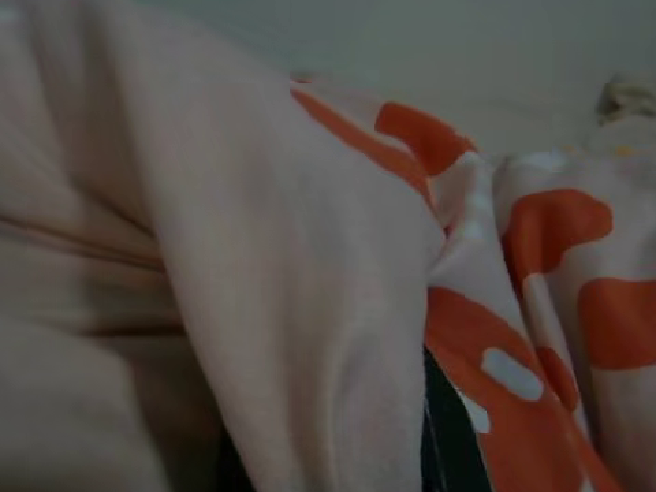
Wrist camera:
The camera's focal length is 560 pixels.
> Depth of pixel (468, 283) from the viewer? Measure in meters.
About 0.121 meters from the camera.
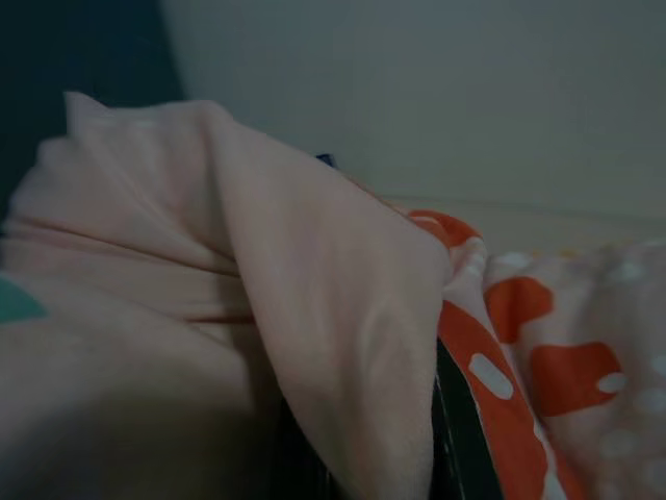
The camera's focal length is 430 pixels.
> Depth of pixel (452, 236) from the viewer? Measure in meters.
About 0.141 meters from the camera.
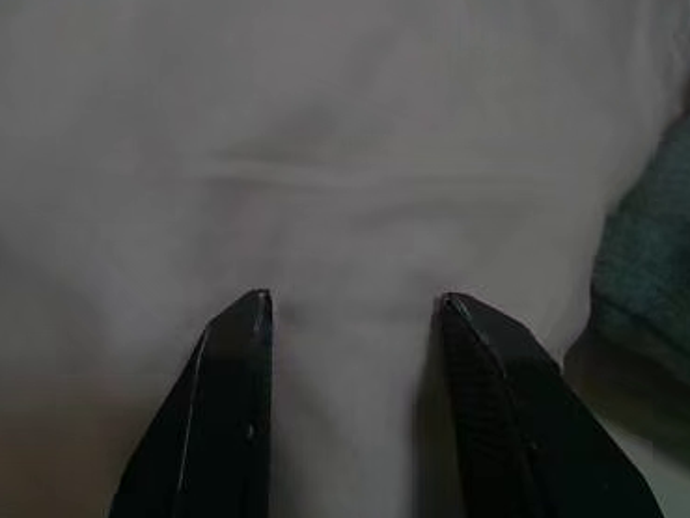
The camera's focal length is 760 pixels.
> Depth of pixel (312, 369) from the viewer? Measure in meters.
About 0.111 meters from the camera.
